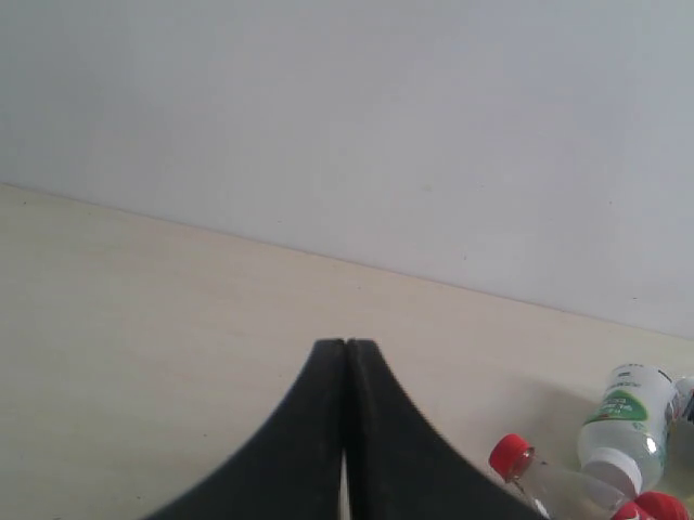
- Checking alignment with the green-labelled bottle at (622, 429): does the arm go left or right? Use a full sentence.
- Aligning the TCP with the green-labelled bottle at (622, 429) requires a shift to the right.
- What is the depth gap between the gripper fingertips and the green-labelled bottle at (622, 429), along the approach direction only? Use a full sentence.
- The forward offset of the green-labelled bottle at (622, 429) from the gripper's fingertips along the gripper's axis is 9.4 inches.
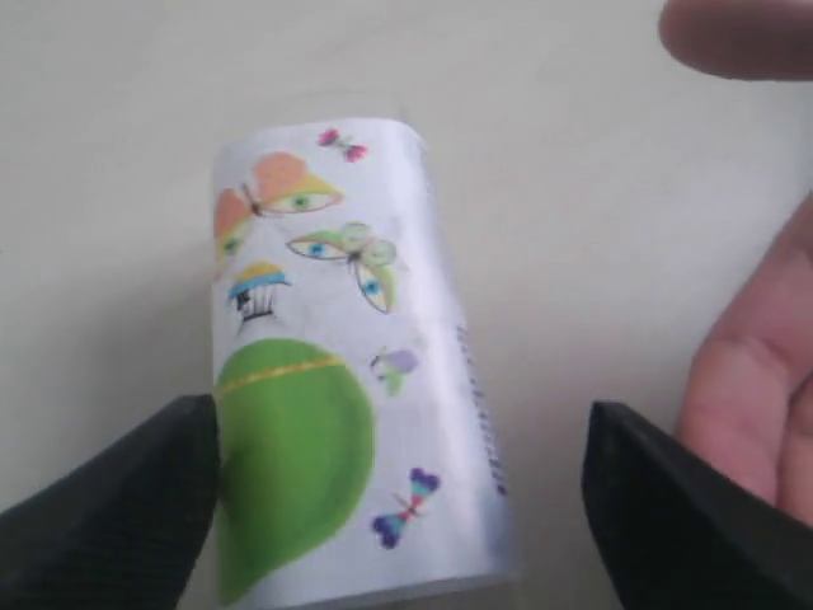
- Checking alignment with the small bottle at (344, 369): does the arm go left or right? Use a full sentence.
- Aligning the TCP with the small bottle at (344, 369) requires a shift to the left.
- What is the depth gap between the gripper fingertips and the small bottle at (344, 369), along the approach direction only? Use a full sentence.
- The forward offset of the small bottle at (344, 369) from the gripper's fingertips along the gripper's axis is 0.4 inches.
